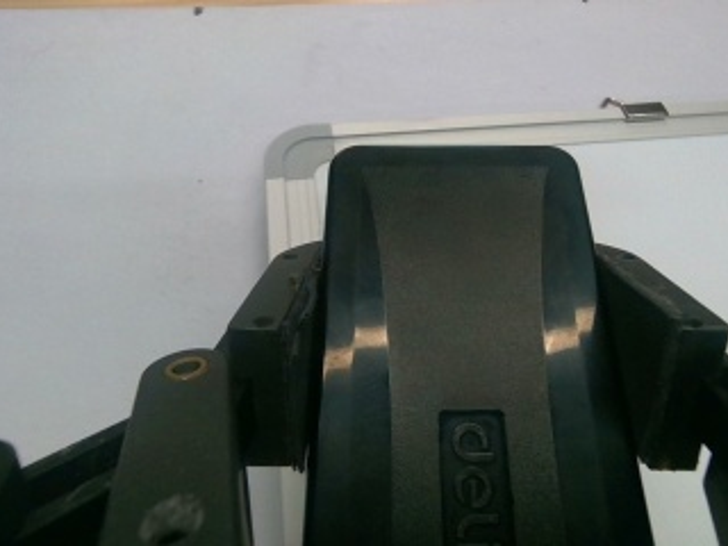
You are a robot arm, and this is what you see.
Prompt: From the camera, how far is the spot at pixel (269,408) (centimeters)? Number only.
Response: 7.0

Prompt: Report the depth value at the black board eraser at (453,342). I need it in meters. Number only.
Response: 0.076

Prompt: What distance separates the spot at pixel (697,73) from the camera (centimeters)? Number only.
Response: 23.0

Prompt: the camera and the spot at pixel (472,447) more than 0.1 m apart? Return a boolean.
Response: false

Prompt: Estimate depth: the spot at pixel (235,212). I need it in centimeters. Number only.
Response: 18.1

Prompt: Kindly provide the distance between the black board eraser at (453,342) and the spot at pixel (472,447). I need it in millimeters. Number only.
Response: 16

